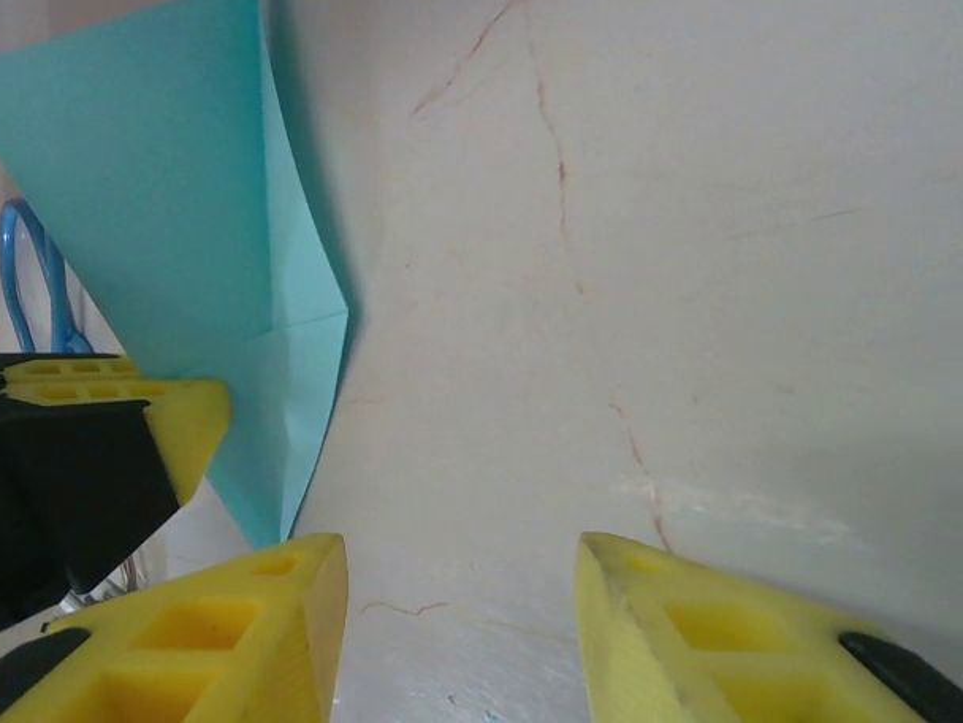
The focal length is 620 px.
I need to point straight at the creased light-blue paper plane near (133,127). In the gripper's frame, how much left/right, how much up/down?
0.092 m to the left, 0.048 m up

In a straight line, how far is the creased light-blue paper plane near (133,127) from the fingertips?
0.153 m

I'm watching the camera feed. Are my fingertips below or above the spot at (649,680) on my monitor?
above

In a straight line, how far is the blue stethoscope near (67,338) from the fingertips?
0.375 m

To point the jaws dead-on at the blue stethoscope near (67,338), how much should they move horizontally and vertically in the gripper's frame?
0.242 m to the left, 0.096 m down

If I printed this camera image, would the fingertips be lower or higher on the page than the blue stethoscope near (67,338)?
lower

